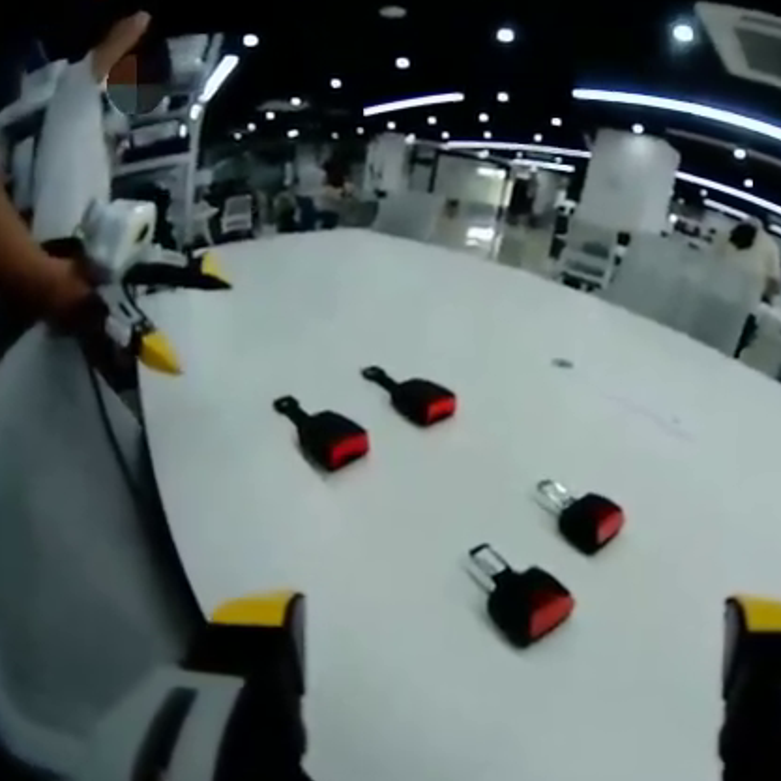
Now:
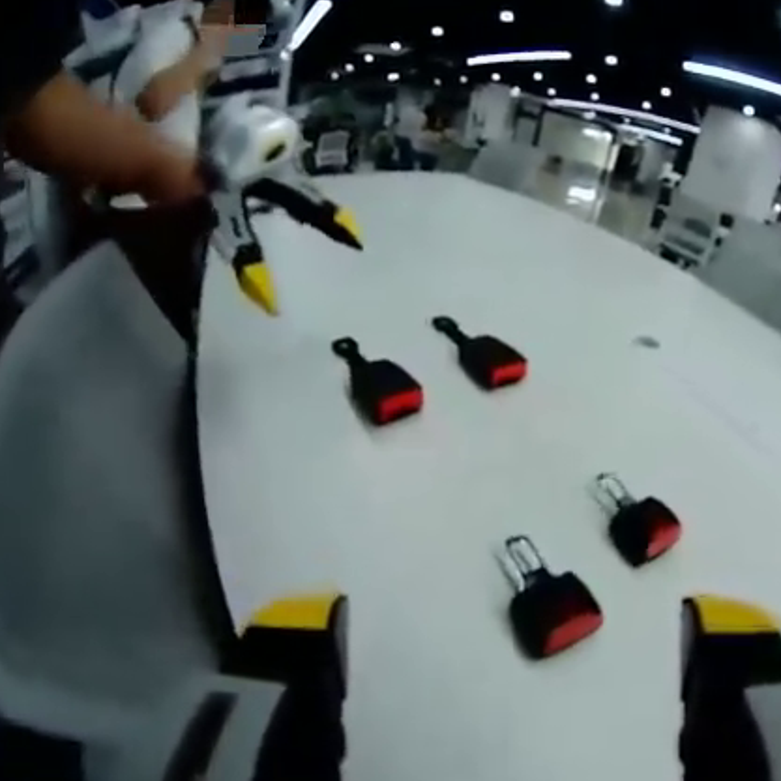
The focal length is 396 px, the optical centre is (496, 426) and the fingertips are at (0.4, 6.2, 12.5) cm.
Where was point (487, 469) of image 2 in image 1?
[438, 493]
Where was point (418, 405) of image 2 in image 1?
[365, 448]
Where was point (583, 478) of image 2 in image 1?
[525, 486]
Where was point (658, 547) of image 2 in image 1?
[607, 534]
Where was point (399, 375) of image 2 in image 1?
[343, 423]
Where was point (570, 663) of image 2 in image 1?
[552, 647]
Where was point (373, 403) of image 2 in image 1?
[323, 452]
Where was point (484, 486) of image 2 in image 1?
[438, 507]
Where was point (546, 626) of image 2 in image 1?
[525, 617]
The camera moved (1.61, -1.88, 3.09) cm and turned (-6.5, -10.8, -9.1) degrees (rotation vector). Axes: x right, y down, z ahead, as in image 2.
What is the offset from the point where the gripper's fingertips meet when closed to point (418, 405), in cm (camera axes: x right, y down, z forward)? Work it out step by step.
Match in image 1: (365, 448)
Lens distortion: too large to triangulate
Estimated depth ≈ 35.1 cm
Right of the camera = (x − centre x) × depth ÷ focal length = (418 − 496) × 35.1 ÷ 396 = -6.9 cm
Down from the camera = (y − centre y) × depth ÷ focal length = (405 − 426) × 35.1 ÷ 396 = -1.9 cm
From the fingertips = (right, down, depth) − fingertips = (-6.9, -1.9, 35.1) − (0.4, 6.2, 12.5) = (-7.3, -8.1, 22.6) cm
Is that point where the fingertips would close? no
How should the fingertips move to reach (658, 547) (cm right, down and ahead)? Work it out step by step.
Match in image 1: (607, 534)
Lens distortion: too large to triangulate
Estimated depth ≈ 27.4 cm
Right of the camera ≈ 12.3 cm
Down from the camera ≈ 9.2 cm
From the fingertips = (right, down, depth) − fingertips = (12.3, 9.2, 27.4) − (0.4, 6.2, 12.5) = (11.9, 3.0, 14.9) cm
Is that point where the fingertips would close? no
